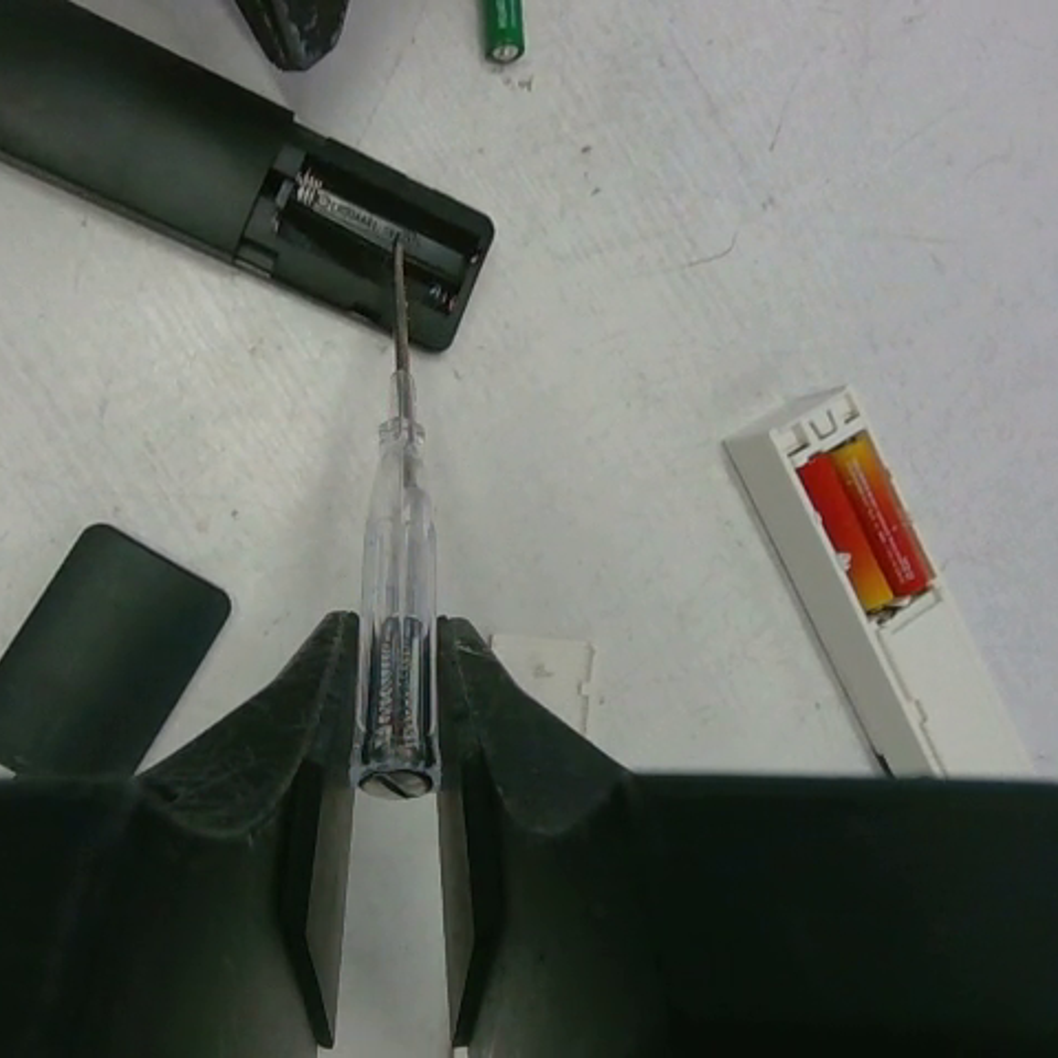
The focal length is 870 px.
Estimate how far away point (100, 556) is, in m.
0.19
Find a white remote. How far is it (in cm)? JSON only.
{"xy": [869, 585], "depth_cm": 22.2}
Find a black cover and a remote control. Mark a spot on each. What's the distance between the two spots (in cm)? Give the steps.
Black cover: pixel (91, 646), depth ≈ 19.2 cm
Remote control: pixel (65, 111), depth ≈ 19.0 cm
Offset across the image ≈ 11.9 cm
Depth offset = 19.2 − 19.0 = 0.2 cm
Distance = √(offset across the image² + depth offset²) = √(11.9² + 0.2²) = 11.9 cm
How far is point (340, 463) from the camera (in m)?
0.21
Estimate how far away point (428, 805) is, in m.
0.21
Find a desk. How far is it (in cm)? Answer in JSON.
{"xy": [704, 265], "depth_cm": 24.0}
